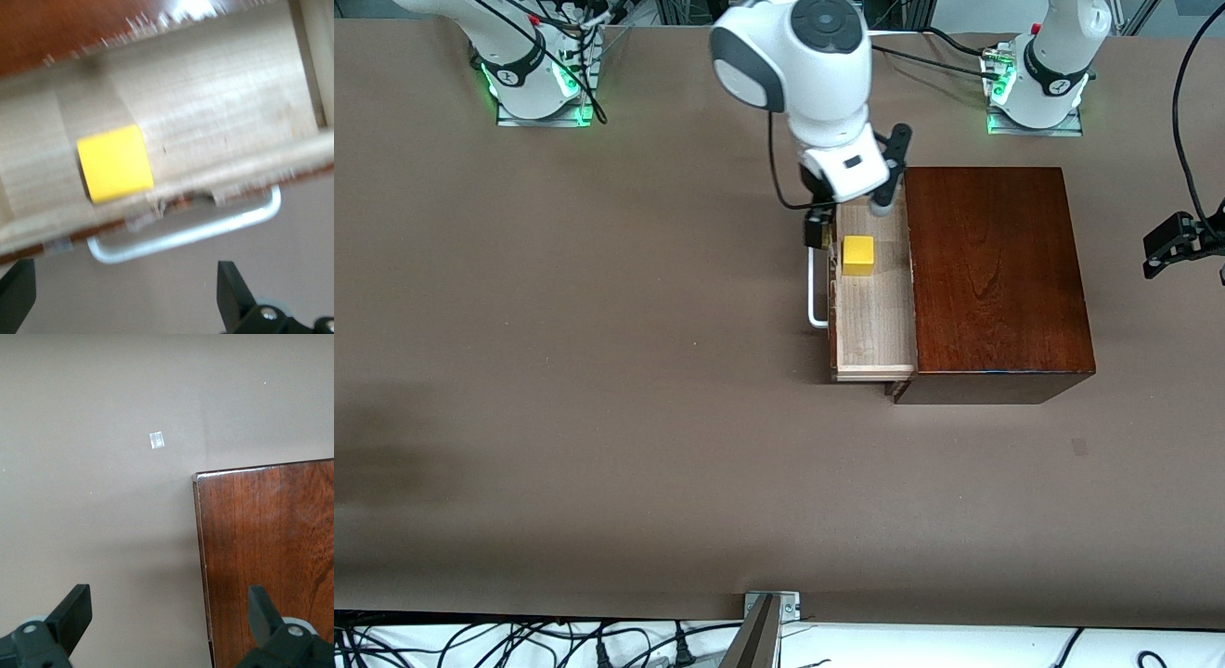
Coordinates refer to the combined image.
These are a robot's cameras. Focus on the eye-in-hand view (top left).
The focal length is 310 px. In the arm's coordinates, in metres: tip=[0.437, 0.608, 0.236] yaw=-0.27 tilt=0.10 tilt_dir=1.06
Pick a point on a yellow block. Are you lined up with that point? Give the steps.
Yellow block: at (114, 163)
Spot straight below the gripper: (132, 231)
Offset right in the image: about -0.013 m
Offset up in the image: about 0.052 m
Image right, in the arm's axes = (cos(yaw), sin(yaw)) = (cos(-0.27), sin(-0.27)) = (0.964, -0.267)
Image up, in the arm's axes = (-sin(yaw), cos(yaw)) = (0.267, 0.964)
Move = offset right * image right + offset up * image up = -0.013 * (0.964, -0.267) + 0.052 * (0.267, 0.964) = (0.001, 0.054) m
Target = tip + move = (0.437, 0.608) + (0.001, 0.054) = (0.438, 0.662) m
Distance to move = sqrt(0.001^2 + 0.054^2) = 0.054 m
Lined up (within 0.02 m)? 0.054 >= 0.02, so no
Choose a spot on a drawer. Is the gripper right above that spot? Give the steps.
Drawer: at (229, 115)
Spot straight below the gripper: (132, 231)
Offset right in the image: about 0.088 m
Offset up in the image: about 0.093 m
Image right, in the arm's axes = (cos(yaw), sin(yaw)) = (cos(-0.27), sin(-0.27)) = (0.964, -0.267)
Image up, in the arm's axes = (-sin(yaw), cos(yaw)) = (0.267, 0.964)
Move = offset right * image right + offset up * image up = 0.088 * (0.964, -0.267) + 0.093 * (0.267, 0.964) = (0.110, 0.066) m
Target = tip + move = (0.437, 0.608) + (0.110, 0.066) = (0.547, 0.674) m
Distance to move = sqrt(0.110^2 + 0.066^2) = 0.128 m
Lined up (within 0.02 m)? 0.128 >= 0.02, so no
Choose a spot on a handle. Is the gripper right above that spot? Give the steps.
Handle: at (189, 237)
Spot straight below the gripper: (132, 231)
Offset right in the image: about 0.048 m
Offset up in the image: about -0.014 m
Image right, in the arm's axes = (cos(yaw), sin(yaw)) = (cos(-0.27), sin(-0.27)) = (0.964, -0.267)
Image up, in the arm's axes = (-sin(yaw), cos(yaw)) = (0.267, 0.964)
Move = offset right * image right + offset up * image up = 0.048 * (0.964, -0.267) + (-0.014) * (0.267, 0.964) = (0.043, -0.026) m
Target = tip + move = (0.437, 0.608) + (0.043, -0.026) = (0.480, 0.582) m
Distance to move = sqrt(0.043^2 + (-0.026)^2) = 0.050 m
Lined up (within 0.02 m)? 0.050 >= 0.02, so no
